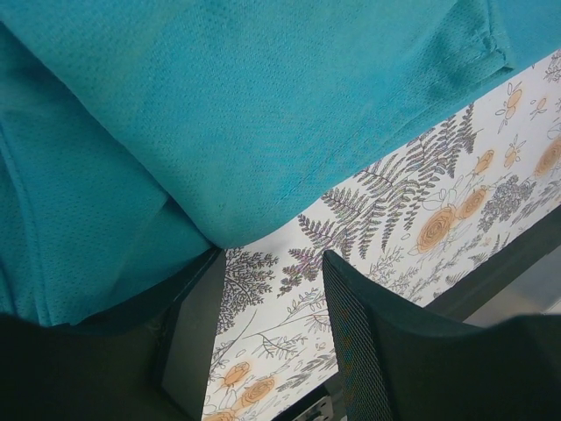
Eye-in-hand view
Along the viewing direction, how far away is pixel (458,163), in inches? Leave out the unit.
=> 8.7
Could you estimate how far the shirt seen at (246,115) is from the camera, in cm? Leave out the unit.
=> 10.4
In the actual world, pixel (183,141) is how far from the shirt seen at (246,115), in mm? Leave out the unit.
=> 22
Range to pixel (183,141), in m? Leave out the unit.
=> 0.093
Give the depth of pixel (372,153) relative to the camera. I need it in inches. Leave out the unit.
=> 6.0
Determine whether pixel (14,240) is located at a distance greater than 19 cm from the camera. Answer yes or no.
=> No.
